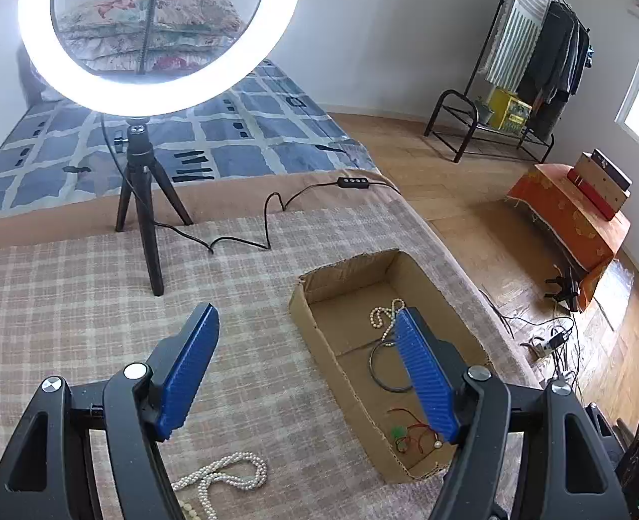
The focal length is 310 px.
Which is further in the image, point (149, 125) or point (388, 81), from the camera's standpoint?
point (388, 81)

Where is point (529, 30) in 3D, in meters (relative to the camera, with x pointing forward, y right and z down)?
(1.221, 1.397, -1.411)

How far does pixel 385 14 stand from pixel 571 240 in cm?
157.9

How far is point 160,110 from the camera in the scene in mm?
244

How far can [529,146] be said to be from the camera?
2.504m

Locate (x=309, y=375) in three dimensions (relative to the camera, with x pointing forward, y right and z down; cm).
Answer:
(33.4, -1.1, 13.1)

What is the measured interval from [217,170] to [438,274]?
0.451m

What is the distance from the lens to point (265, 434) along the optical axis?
0.911ft

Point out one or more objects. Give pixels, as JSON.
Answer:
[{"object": "cardboard box", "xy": [318, 330]}, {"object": "loose pearl necklace", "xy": [223, 479]}]

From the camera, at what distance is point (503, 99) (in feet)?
5.324

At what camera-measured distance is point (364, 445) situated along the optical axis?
0.284 m

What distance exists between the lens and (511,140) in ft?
7.835

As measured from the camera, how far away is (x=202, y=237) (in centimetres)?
42.7

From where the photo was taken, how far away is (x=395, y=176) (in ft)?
4.487

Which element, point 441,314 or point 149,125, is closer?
point 441,314

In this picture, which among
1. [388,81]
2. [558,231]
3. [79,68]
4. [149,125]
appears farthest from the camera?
[388,81]

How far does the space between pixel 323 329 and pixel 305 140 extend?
53.1 centimetres

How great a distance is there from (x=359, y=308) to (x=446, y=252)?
236 mm
